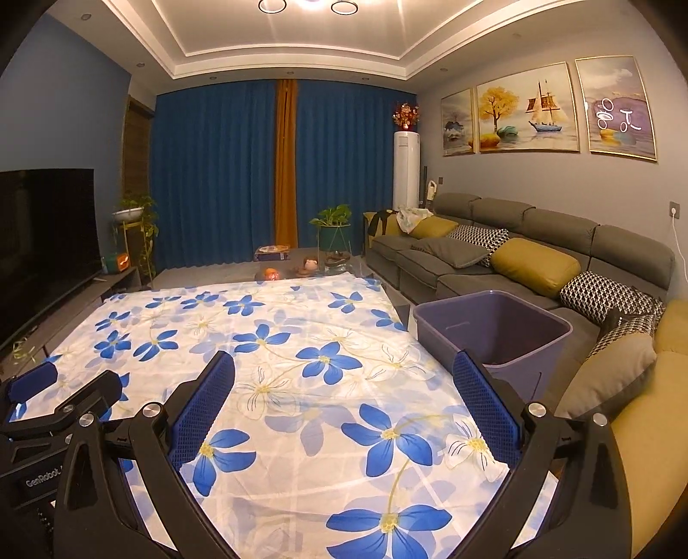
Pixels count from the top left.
[request] Along the viewing direction, how far away is the spot at pixel x=499, y=78? Measure in m. Just the number.
[reply] 1.65
[request] Along the viewing direction, how far away is the spot at pixel x=156, y=145? Measure in m. Just the number.
[reply] 2.50
[request] Along the viewing direction, how far away is the spot at pixel x=379, y=158? Measure in m. Just the number.
[reply] 3.32
[request] Along the viewing direction, how far away is the spot at pixel x=330, y=245? Measure in m. Just the number.
[reply] 1.48
[request] Along the viewing direction, how far away is the spot at pixel x=472, y=308? Measure in m. Just the number.
[reply] 0.51
[request] Along the viewing direction, how far away is the spot at pixel x=213, y=248? Measure in m. Just the number.
[reply] 3.13
[request] Camera-to-spot at pixel x=356, y=382 range? Measure in m. Just the number.
[reply] 0.35
[request] How far would I have to move to get from the spot at pixel x=472, y=308 to the spot at pixel x=499, y=78 in a straight line? Measure in m. Just the number.
[reply] 2.64
